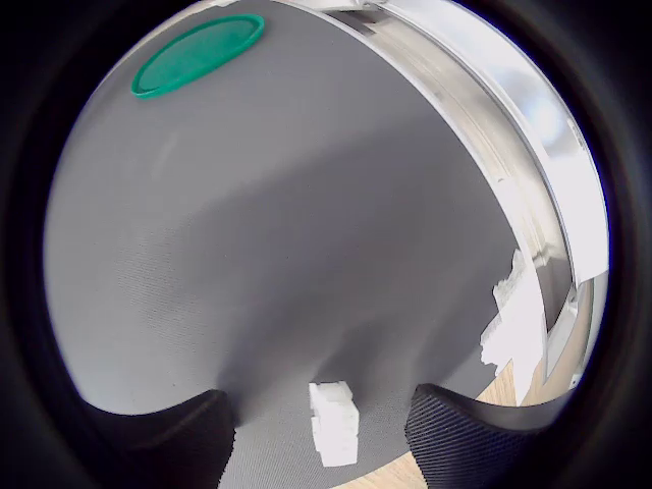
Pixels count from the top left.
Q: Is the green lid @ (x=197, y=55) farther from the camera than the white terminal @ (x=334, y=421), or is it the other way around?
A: green lid
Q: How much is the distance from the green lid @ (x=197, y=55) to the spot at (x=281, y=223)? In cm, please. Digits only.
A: 11.2
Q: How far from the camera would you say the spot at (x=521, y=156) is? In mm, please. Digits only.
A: 154
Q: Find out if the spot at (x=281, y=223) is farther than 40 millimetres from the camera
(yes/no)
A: yes
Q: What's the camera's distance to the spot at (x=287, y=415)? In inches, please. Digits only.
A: 3.2
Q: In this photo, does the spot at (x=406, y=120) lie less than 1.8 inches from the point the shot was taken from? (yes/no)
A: no
